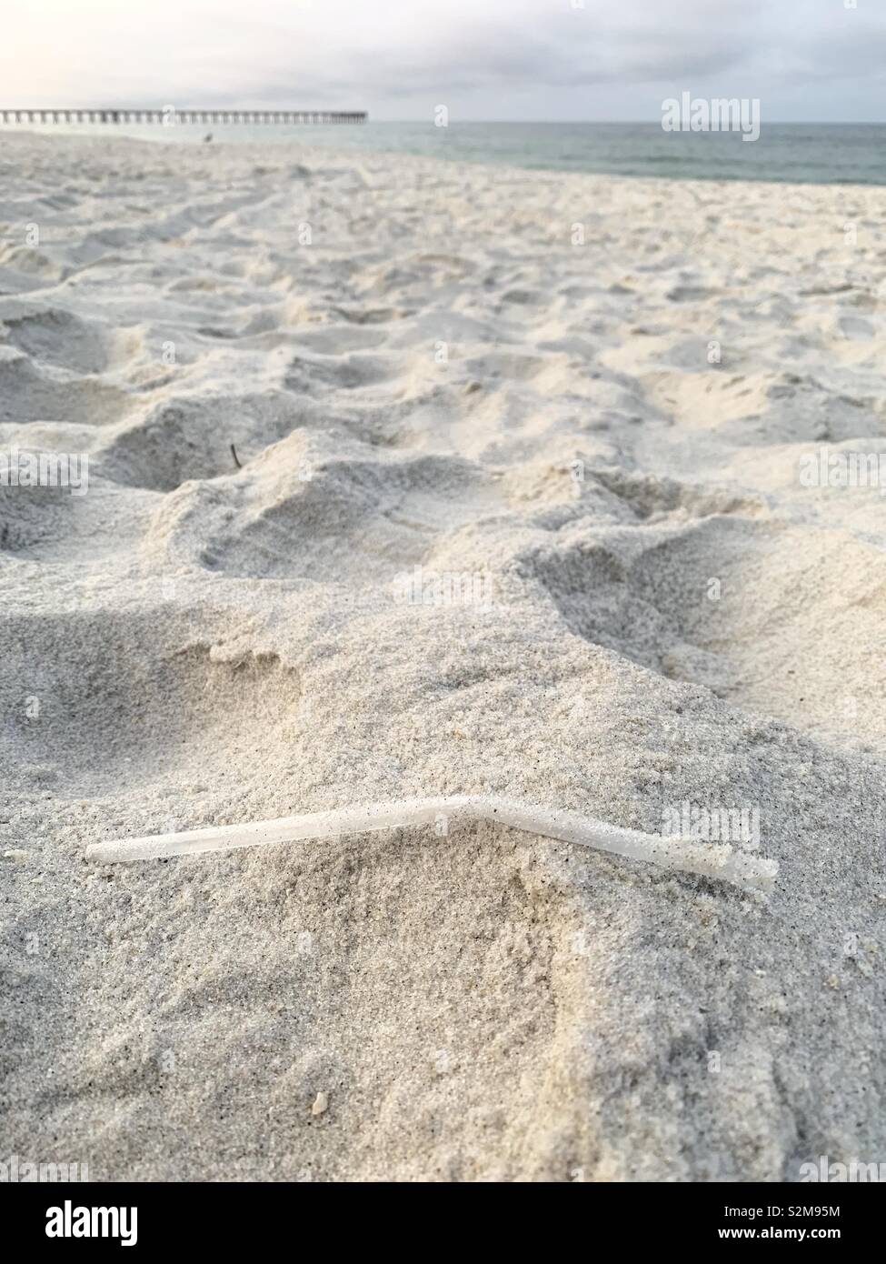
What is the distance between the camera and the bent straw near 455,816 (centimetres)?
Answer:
33.2 cm.
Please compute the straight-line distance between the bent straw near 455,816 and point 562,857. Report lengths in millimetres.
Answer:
33 mm.
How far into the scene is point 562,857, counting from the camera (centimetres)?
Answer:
31.5 cm.
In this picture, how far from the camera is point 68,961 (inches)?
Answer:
12.5 in.
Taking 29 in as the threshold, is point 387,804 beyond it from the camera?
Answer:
No.
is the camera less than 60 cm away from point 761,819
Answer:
Yes.
